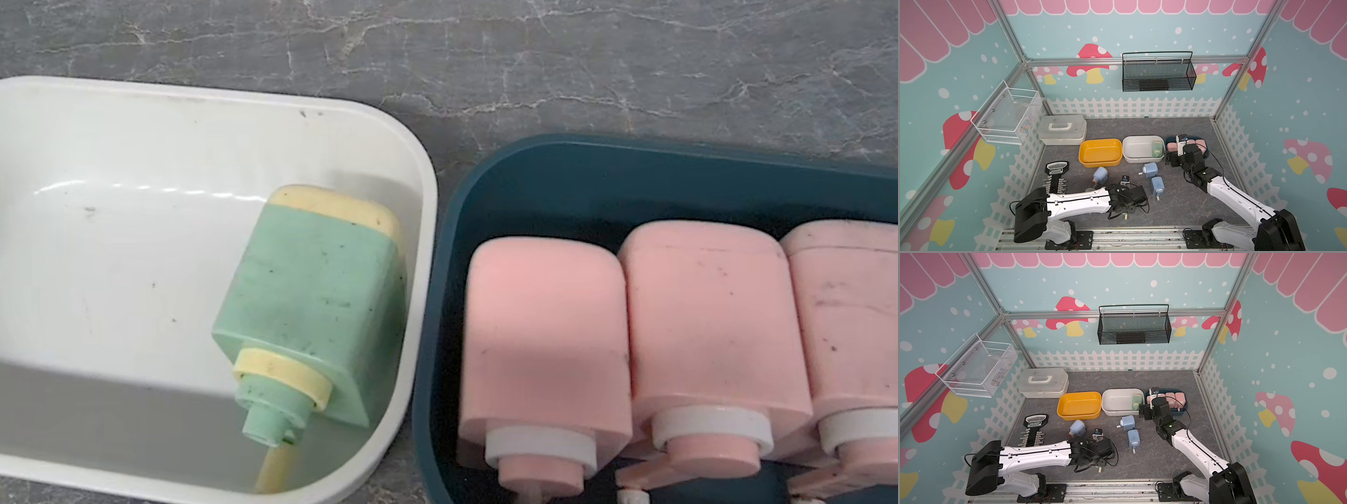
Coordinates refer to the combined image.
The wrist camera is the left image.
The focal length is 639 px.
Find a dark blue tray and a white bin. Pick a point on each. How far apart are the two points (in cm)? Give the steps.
Dark blue tray: pixel (683, 151), depth ≈ 26.3 cm
White bin: pixel (130, 94), depth ≈ 30.2 cm
Offset across the image ≈ 24.6 cm
Depth offset = 30.2 - 26.3 = 3.9 cm
Straight-line distance = √(offset across the image² + depth offset²) = √(24.6² + 3.9²) = 24.9 cm
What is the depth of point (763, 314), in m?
0.21
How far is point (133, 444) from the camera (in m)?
0.28
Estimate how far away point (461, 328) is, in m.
0.25
